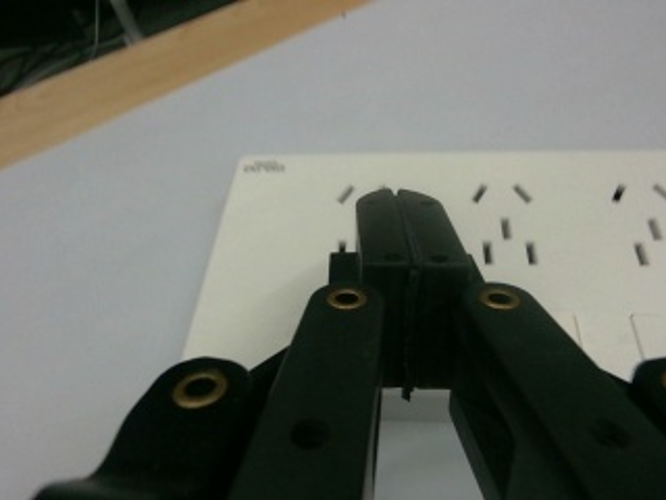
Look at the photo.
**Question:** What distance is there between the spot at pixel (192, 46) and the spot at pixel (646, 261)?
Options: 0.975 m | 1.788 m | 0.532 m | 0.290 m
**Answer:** 0.290 m

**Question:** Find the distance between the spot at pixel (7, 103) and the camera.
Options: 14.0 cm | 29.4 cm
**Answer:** 29.4 cm

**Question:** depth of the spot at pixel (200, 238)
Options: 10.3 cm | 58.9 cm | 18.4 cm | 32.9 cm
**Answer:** 18.4 cm

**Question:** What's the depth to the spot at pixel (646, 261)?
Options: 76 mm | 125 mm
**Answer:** 125 mm

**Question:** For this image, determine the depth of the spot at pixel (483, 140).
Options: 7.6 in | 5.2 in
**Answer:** 7.6 in

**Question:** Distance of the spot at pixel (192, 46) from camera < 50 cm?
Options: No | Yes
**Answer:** Yes

